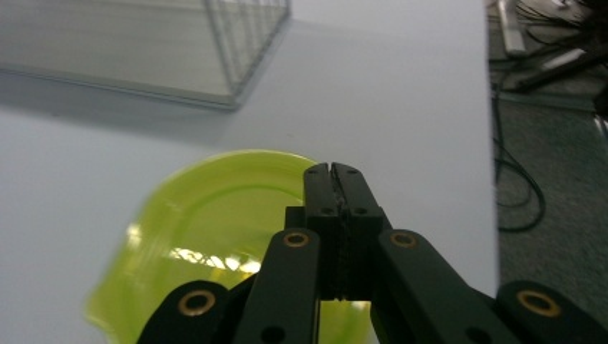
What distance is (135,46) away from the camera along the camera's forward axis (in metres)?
0.308

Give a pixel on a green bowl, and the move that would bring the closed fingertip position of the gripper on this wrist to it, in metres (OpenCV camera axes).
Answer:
(215, 237), offset (-0.061, 0.032, 0.072)

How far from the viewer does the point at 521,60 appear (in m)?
1.246

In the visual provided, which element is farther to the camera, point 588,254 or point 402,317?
point 588,254

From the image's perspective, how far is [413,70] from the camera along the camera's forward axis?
28.0 cm

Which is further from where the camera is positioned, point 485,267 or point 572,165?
point 572,165

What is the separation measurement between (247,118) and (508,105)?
3.822ft

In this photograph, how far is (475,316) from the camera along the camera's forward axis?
5.0 cm

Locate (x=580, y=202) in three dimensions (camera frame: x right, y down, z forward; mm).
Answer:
(771, 87, 862)

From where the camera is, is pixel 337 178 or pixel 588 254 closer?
pixel 337 178

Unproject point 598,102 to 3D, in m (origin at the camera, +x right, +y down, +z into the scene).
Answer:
(1.029, -0.241, 1.081)

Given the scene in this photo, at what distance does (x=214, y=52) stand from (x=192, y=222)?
0.586 feet

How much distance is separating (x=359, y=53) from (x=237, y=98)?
12.7 cm

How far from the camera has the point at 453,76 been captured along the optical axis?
0.274m

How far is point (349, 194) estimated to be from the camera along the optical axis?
0.090 metres

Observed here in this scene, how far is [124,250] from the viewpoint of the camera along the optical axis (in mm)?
197

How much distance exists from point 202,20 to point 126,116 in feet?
0.447

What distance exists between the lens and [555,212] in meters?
0.846
